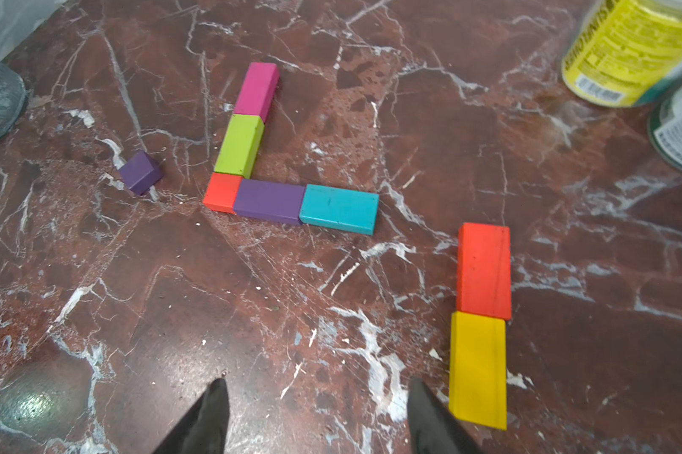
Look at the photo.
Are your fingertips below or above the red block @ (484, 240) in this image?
below
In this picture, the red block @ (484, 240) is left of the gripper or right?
right
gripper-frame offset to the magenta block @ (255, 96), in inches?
left by 2.4 inches, then up by 2.8 inches, then forward by 9.5 inches
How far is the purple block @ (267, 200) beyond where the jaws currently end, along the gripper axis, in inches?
6.5 inches
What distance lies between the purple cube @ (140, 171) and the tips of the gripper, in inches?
10.7 inches
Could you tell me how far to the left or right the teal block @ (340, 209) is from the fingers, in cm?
right by 1.7 centimeters
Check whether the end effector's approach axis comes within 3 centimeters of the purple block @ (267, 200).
nope
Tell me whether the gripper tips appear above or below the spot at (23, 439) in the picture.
above
